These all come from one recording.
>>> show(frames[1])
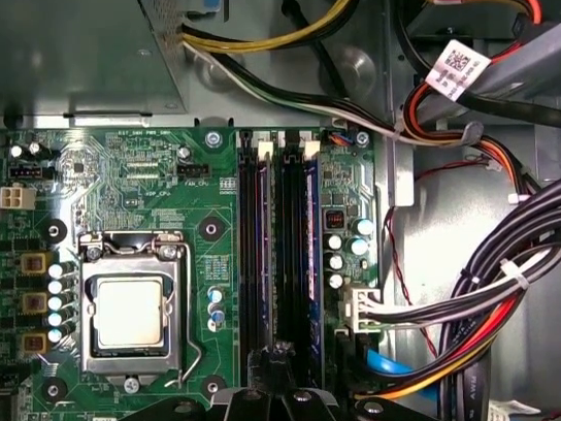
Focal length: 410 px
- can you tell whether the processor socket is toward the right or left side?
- left
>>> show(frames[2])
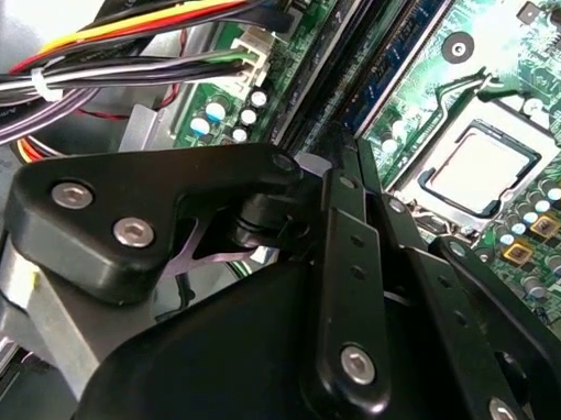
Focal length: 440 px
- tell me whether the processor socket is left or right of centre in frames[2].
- right
